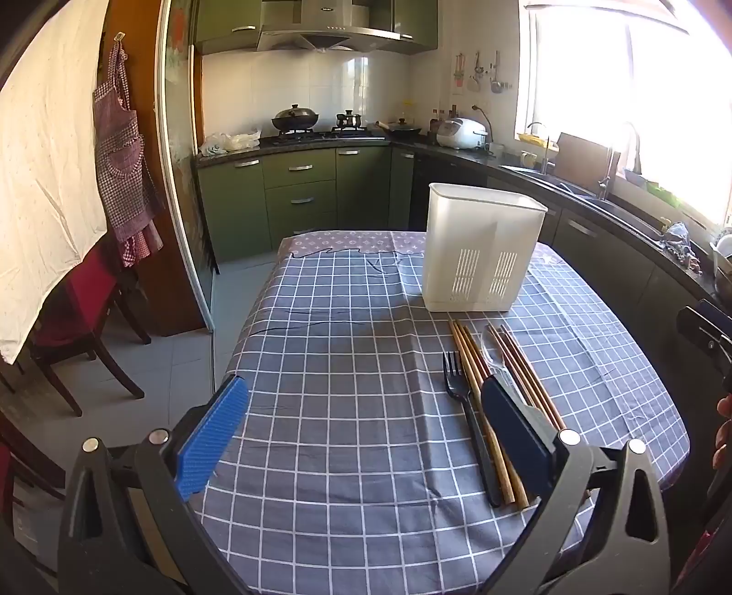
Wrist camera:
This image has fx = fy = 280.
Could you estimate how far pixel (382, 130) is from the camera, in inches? Depth: 73.6 inches.
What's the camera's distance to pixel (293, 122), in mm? 1528 millimeters.
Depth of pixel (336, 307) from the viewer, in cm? Somewhere near 37.2 centimeters.
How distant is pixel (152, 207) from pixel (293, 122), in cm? Just about 109.3 centimeters.
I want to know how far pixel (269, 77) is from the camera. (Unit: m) 1.511 meters or so.
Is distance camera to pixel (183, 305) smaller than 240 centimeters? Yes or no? yes
